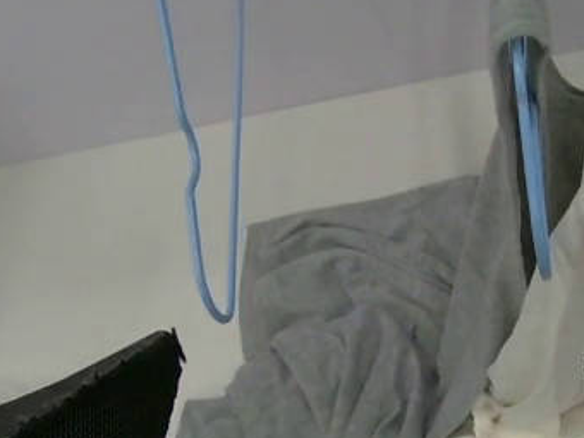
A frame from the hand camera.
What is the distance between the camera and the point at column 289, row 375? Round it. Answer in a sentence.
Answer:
The distance from the camera to the point at column 289, row 375 is 21 in.
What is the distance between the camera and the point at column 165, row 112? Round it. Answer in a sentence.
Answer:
The distance from the camera to the point at column 165, row 112 is 34 in.
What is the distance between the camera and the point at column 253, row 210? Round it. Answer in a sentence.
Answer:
The distance from the camera to the point at column 253, row 210 is 29 in.
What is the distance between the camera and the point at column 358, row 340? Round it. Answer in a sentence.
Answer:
The distance from the camera to the point at column 358, row 340 is 21 in.
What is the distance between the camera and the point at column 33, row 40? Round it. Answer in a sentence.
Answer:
The distance from the camera to the point at column 33, row 40 is 32 in.
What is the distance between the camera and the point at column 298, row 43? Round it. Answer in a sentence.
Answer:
The distance from the camera to the point at column 298, row 43 is 31 in.
